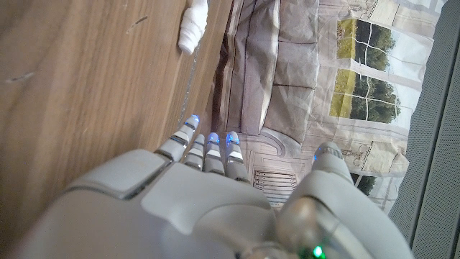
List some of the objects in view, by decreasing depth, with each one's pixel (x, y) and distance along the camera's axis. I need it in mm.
crumpled printed backdrop: [295, 76]; 574 mm
white cloth roll: [193, 24]; 246 mm

